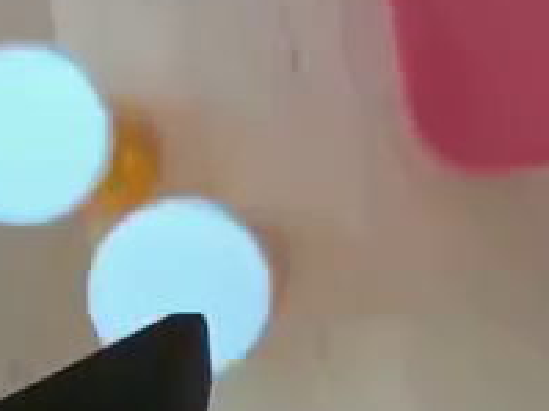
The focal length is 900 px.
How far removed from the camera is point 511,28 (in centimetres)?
28.0

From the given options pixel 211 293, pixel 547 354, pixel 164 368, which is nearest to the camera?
pixel 164 368

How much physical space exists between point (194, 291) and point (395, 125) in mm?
97

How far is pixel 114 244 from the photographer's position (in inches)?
8.81

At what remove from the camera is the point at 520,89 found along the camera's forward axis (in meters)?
0.279

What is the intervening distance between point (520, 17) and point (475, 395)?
0.122m

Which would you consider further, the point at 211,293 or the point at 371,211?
the point at 371,211

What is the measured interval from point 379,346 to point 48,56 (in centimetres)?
13.1

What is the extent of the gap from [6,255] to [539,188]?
17.1 centimetres

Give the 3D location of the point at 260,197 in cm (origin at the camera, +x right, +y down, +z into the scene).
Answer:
(-0.3, -0.3, 28.7)

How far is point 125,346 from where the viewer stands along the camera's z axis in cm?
9.8

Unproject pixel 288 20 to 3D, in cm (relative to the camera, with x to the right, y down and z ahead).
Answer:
(0.5, -5.9, 28.8)

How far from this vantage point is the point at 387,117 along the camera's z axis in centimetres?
28.3

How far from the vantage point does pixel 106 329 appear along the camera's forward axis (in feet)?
0.733

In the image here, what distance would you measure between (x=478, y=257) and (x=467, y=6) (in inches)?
3.17

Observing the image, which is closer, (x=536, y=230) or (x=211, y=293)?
(x=211, y=293)

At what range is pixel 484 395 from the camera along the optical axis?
277 mm

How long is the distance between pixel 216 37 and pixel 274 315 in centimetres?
9.1

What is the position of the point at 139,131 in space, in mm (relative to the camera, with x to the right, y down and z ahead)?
(-42, -24, 292)

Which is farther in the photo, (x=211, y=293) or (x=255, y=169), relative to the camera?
(x=255, y=169)

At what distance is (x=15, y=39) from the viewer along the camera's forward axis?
29.8 cm

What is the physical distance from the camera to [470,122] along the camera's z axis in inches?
11.04

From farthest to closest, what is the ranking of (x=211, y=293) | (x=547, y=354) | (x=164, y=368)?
1. (x=547, y=354)
2. (x=211, y=293)
3. (x=164, y=368)
